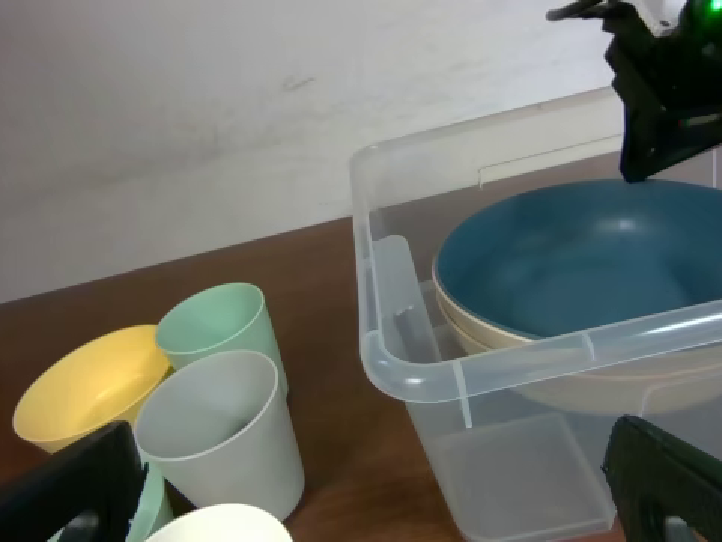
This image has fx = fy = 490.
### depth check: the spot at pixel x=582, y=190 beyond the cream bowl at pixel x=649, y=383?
yes

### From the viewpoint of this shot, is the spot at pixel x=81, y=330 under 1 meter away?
yes

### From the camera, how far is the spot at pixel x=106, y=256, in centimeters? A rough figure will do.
64 centimeters

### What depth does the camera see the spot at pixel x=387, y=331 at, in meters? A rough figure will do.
0.21 meters

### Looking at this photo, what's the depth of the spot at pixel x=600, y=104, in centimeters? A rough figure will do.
37 centimeters

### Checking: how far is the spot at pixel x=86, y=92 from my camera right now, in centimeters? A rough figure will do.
55 centimeters

